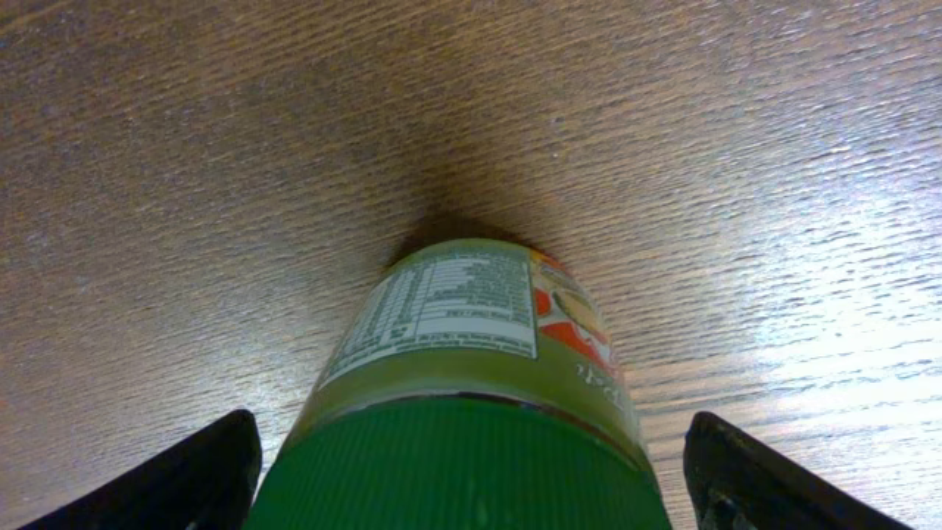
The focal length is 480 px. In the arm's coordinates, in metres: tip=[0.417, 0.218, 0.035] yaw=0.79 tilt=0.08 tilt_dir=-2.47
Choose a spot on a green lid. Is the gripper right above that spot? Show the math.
Green lid: at (443, 463)
Going straight down, the gripper lands at: (479, 328)
Gap right in the image ≈ 0.000 m
Gap up in the image ≈ 0.025 m (measured parallel to the ground, though from here the point appears below the landing spot)
Image right, in the arm's axes = (cos(yaw), sin(yaw)) = (cos(0.79), sin(0.79)) = (0.704, 0.710)
Image up, in the arm's axes = (-sin(yaw), cos(yaw)) = (-0.710, 0.704)
Move = gap right * image right + gap up * image up = 0.000 * (0.704, 0.710) + 0.025 * (-0.710, 0.704) = (-0.018, 0.018) m
Target = tip + move = (0.417, 0.218) + (-0.018, 0.018) = (0.399, 0.236) m
Length of the move = sqrt((-0.018)^2 + 0.018^2) = 0.025 m
Lined up (within 0.02 m)? 0.025 >= 0.02, so no
